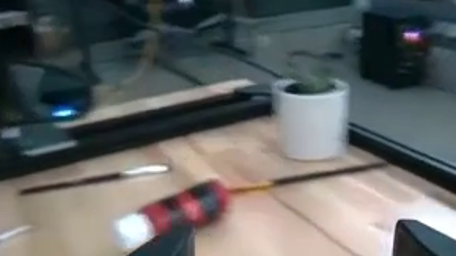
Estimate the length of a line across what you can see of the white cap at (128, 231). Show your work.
Actual span ≈ 3.1 cm
Opposite edges: (115, 239), (150, 221)
Apparent span = √((150 - 115)² + (239 - 221)²) = 39 px
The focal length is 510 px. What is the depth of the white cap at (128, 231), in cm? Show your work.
Distance from the camera = focal length × actual span / apparent span = 510 × 3.1 / 39 = 40.5 cm
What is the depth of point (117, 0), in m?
4.76
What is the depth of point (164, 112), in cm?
66.9
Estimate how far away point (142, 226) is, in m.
0.40
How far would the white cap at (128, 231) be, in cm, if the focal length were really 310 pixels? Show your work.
Distance from the camera = focal length × actual span / apparent span = 310 × 3.1 / 39 = 24.6 cm
